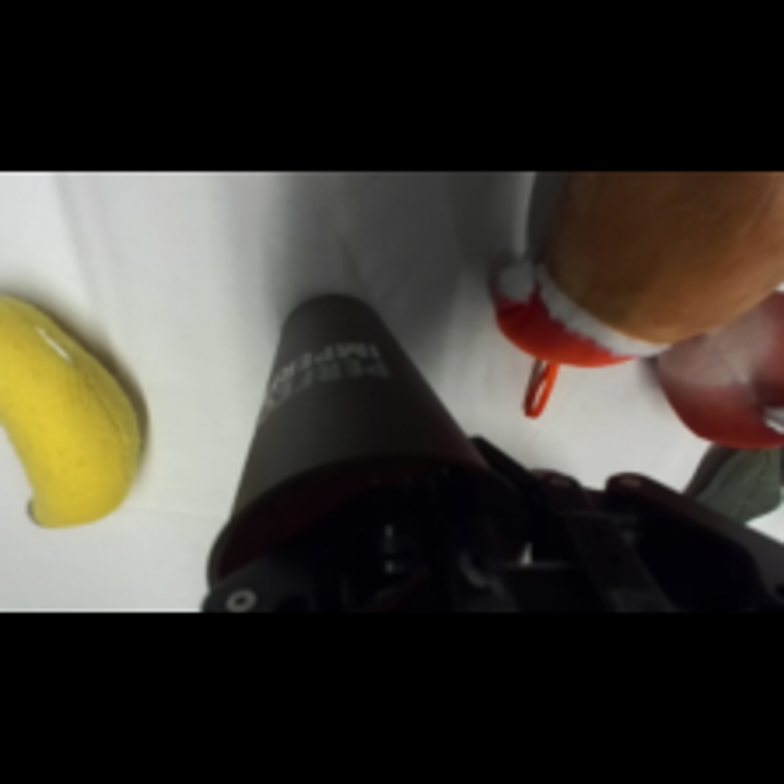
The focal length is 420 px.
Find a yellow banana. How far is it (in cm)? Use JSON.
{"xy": [71, 425], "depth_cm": 19.6}
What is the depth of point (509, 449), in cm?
27.4
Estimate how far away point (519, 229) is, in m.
0.212
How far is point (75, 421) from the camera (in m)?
0.196
